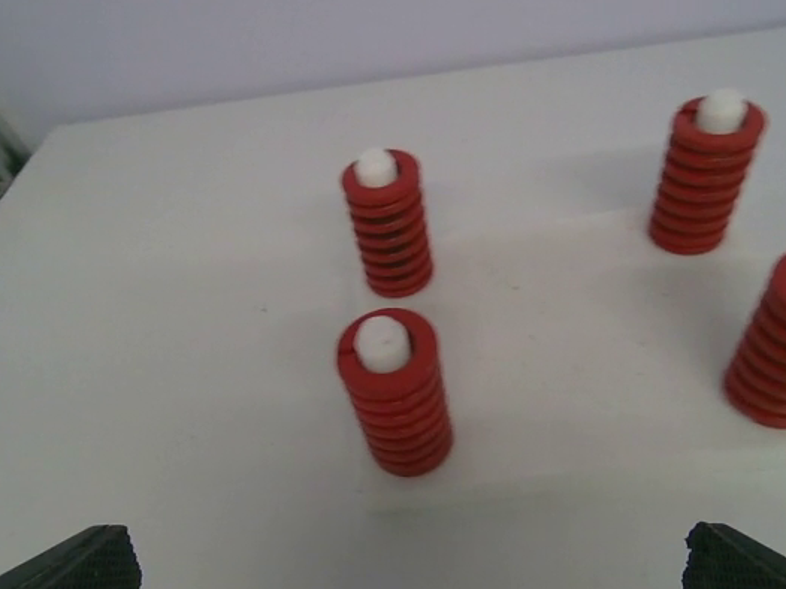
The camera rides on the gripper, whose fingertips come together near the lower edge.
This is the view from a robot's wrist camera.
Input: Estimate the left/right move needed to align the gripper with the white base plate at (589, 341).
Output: right 6.9 centimetres
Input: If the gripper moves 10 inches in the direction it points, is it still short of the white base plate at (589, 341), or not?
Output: nope
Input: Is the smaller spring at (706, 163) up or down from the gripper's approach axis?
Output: up
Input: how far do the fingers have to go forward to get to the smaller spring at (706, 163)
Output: 14.1 centimetres
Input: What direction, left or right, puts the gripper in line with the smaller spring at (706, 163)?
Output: right
